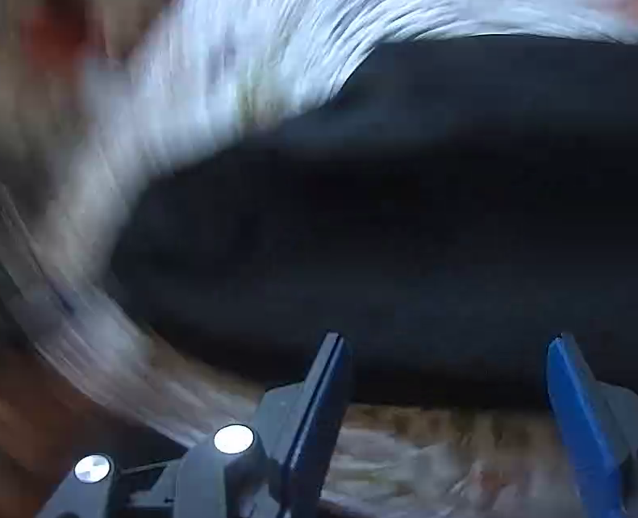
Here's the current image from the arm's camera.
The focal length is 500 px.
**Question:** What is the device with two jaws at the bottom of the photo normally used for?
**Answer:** It is normally used for grasping and holding objects.

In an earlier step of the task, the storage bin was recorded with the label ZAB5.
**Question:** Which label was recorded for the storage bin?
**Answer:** Label ZAB5.

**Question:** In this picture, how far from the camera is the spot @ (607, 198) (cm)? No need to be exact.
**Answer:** roughly 17 centimeters

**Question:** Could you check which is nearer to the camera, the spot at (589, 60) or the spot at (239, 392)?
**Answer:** the spot at (589, 60)

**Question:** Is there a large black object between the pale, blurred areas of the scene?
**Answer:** Yes, a large black object is there.

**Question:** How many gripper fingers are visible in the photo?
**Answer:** Two gripper fingers are visible.

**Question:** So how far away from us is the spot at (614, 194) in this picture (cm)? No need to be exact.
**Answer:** roughly 17 centimeters

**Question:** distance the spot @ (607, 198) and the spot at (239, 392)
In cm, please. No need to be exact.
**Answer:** roughly 24 centimeters

